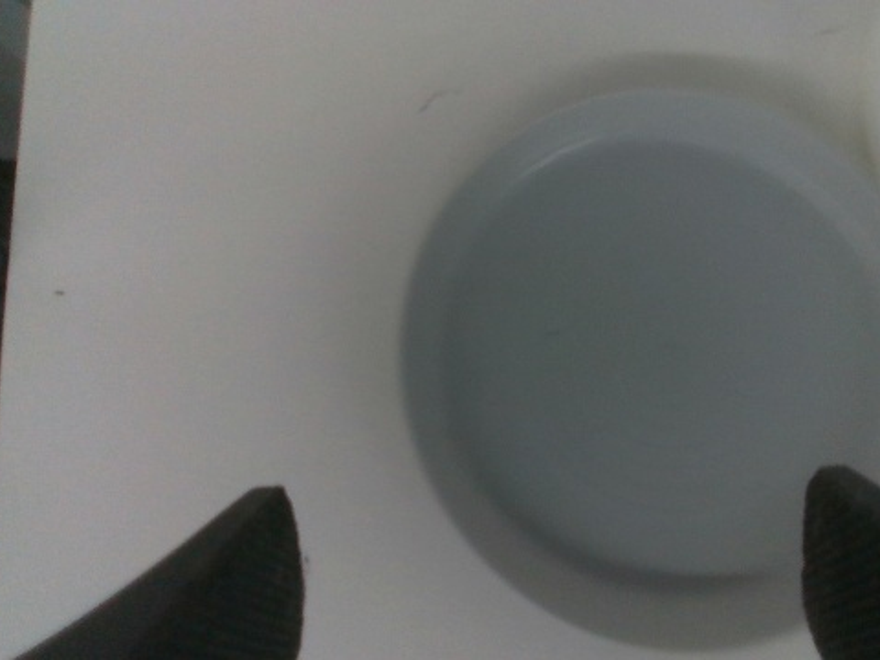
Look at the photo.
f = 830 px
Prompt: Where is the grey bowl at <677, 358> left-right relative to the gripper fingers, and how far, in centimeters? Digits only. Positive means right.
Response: 4.8

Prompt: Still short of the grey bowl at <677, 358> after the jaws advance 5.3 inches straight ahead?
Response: yep

